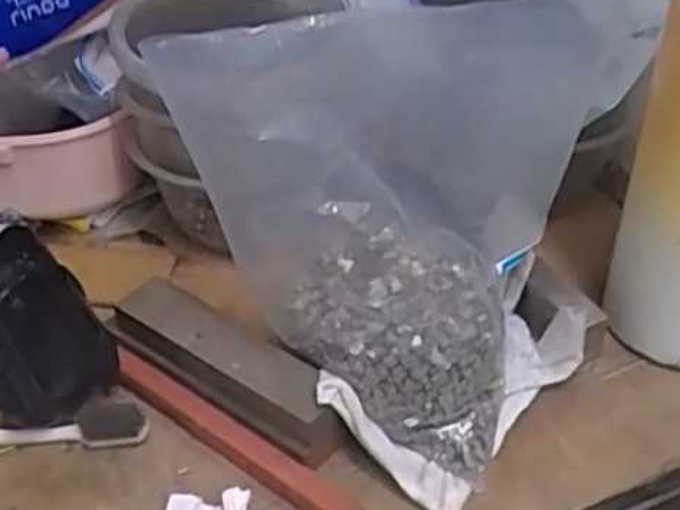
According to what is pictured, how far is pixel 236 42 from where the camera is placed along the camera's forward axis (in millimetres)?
287

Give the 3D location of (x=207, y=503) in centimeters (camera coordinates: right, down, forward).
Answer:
(-5.0, 9.4, 34.2)

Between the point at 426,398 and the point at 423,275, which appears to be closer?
the point at 426,398

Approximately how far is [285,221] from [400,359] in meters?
0.094

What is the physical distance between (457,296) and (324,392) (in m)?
0.084

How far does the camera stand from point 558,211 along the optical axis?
1.625ft

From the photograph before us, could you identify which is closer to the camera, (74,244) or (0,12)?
(0,12)

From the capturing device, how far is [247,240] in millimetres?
421

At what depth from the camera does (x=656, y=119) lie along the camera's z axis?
1.157 feet

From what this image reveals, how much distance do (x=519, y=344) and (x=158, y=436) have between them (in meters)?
0.160

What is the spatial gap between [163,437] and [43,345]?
6.8 centimetres

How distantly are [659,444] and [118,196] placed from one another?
11.60 inches

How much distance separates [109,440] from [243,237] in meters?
0.112

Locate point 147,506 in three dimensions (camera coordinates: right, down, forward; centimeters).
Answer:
(-7.4, 9.6, 34.4)

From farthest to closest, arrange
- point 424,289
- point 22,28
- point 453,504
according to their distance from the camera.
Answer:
point 22,28
point 424,289
point 453,504

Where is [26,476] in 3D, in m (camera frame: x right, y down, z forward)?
(-0.125, 0.088, 0.358)

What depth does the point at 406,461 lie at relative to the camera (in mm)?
346

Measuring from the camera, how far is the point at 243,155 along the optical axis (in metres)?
0.374

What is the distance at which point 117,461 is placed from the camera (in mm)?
365

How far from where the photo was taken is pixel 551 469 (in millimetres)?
355

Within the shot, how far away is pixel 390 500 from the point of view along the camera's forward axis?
35.1 centimetres

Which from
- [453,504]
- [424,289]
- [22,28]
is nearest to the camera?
[453,504]
